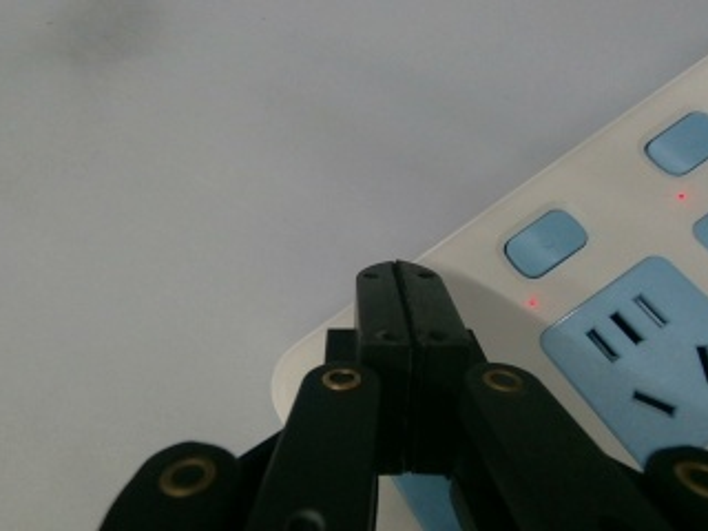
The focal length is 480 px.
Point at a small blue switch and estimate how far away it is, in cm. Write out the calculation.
Position in the image: (543, 246)
Endpoints: (513, 266), (576, 221)
Size in the image = √((576 − 513)² + (266 − 221)²) = 77 px
True size ≈ 1.8 cm
Distance = focal length × true size / size in the image = 480 × 1.8 / 77 = 11.2 cm
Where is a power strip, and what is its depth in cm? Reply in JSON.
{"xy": [627, 275], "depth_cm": 10.5}
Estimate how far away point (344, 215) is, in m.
0.155
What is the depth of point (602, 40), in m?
0.158
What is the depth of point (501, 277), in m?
0.111
